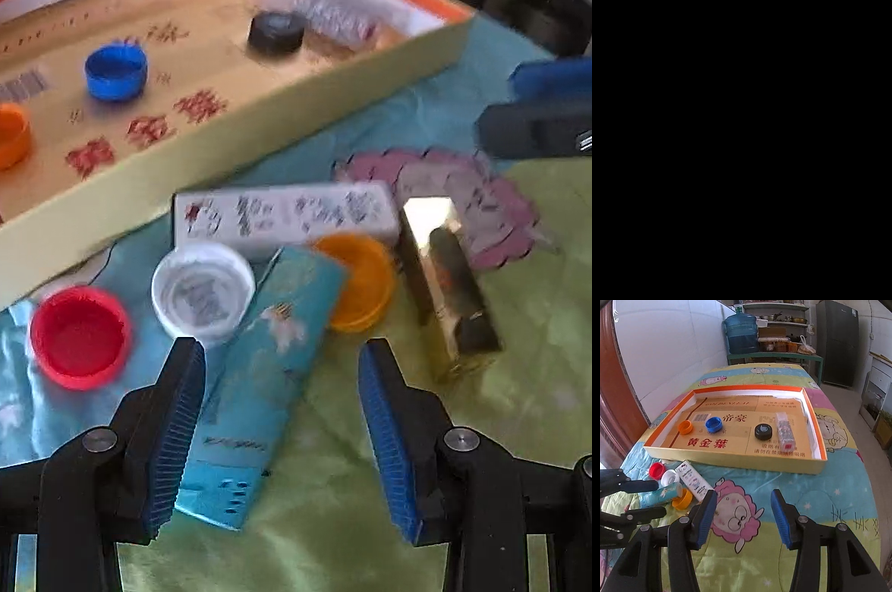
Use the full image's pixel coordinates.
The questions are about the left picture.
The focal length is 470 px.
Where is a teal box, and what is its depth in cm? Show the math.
Pixel: (266, 377)
Edge pixels: (220, 369), (294, 401)
Size in pixels = √((294 - 220)² + (401 - 369)²) = 81 px
True size ≈ 2.1 cm
Depth = focal length × true size / size in pixels = 470 × 2.1 / 81 = 12.2 cm
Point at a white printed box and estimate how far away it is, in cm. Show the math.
Pixel: (285, 215)
Edge pixels: (173, 226), (398, 214)
Size in pixels = √((398 - 173)² + (226 - 214)²) = 225 px
True size ≈ 7.7 cm
Depth = focal length × true size / size in pixels = 470 × 7.7 / 225 = 16.1 cm
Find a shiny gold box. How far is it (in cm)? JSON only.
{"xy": [449, 289], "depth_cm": 13.6}
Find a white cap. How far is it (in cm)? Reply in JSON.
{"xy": [202, 290], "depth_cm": 13.7}
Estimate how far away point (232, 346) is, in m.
0.121
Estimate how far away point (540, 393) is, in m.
0.131
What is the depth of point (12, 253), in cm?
12.3
